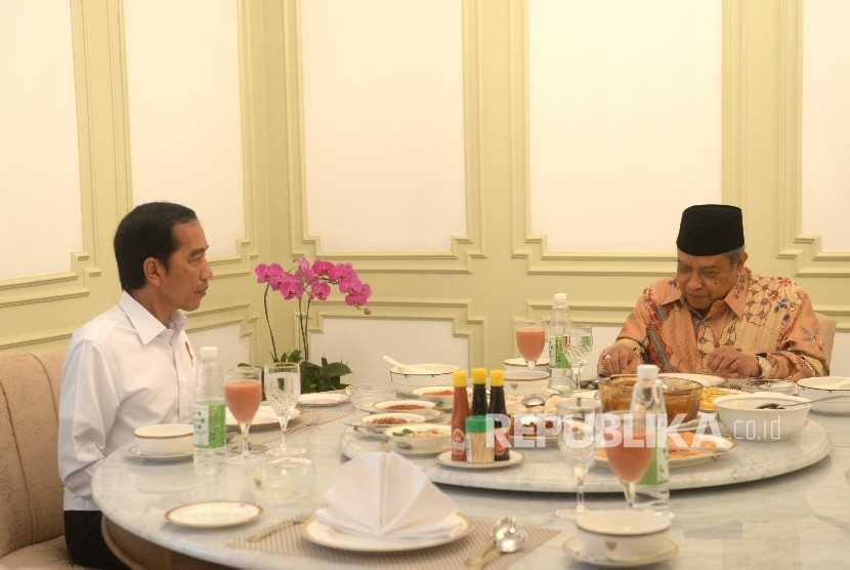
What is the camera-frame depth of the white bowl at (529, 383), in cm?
376.6
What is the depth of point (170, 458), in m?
3.446
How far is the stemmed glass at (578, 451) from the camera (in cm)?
302.6
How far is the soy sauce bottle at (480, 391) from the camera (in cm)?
322.3
